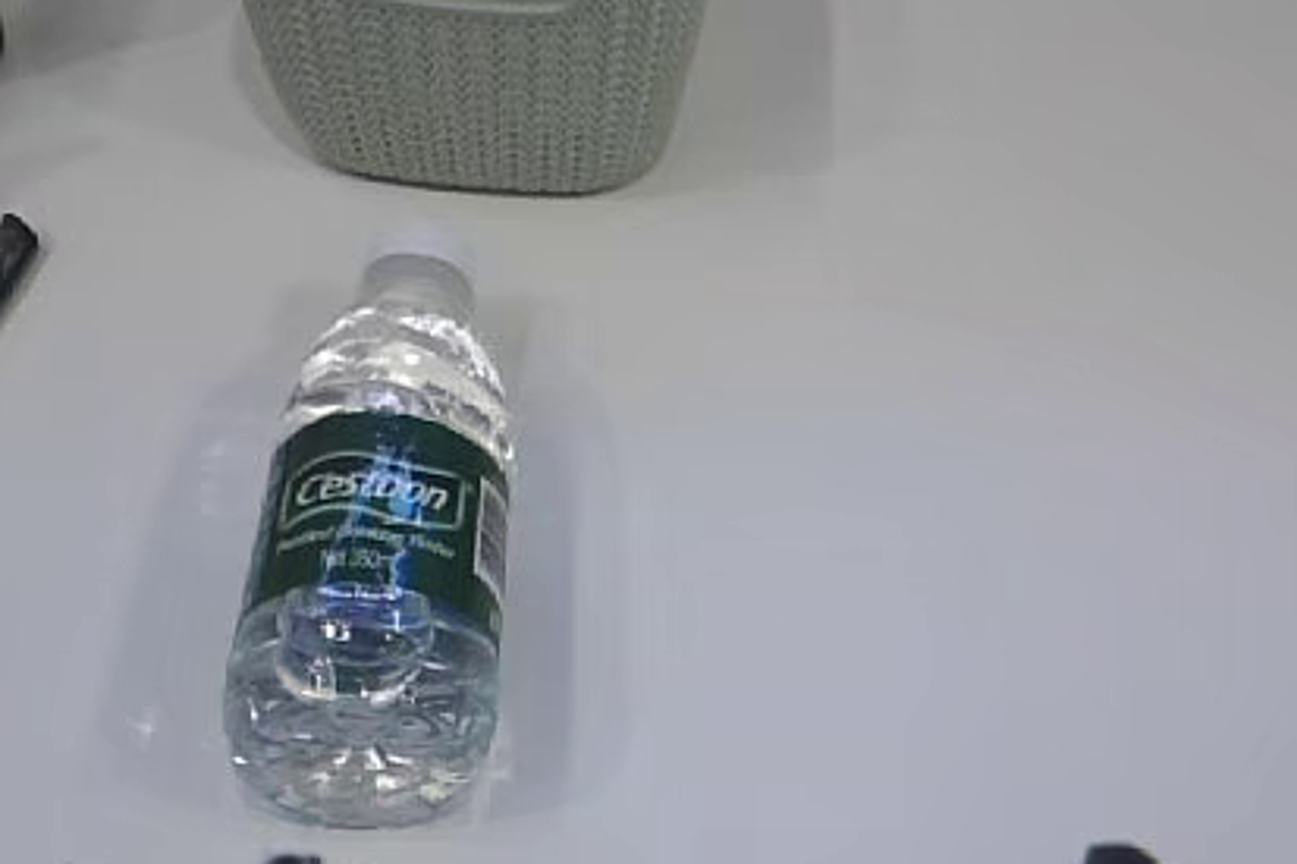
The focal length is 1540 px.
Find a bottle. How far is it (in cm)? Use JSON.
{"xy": [375, 579], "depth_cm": 33.9}
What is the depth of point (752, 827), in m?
0.373
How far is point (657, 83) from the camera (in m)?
0.486
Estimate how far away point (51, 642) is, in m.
0.390
